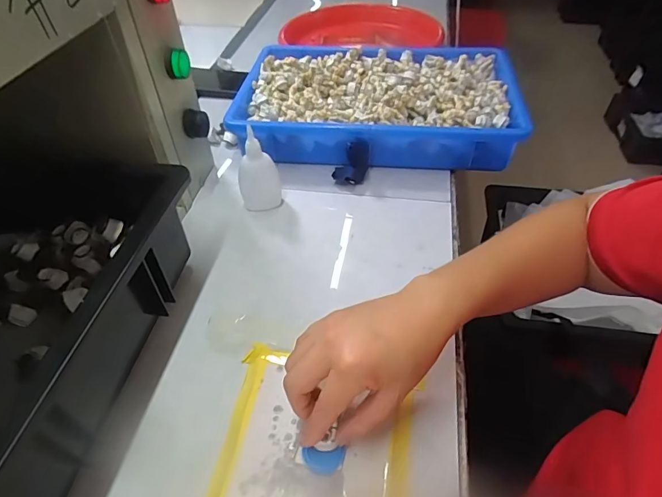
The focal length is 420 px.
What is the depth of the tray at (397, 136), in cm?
58.1
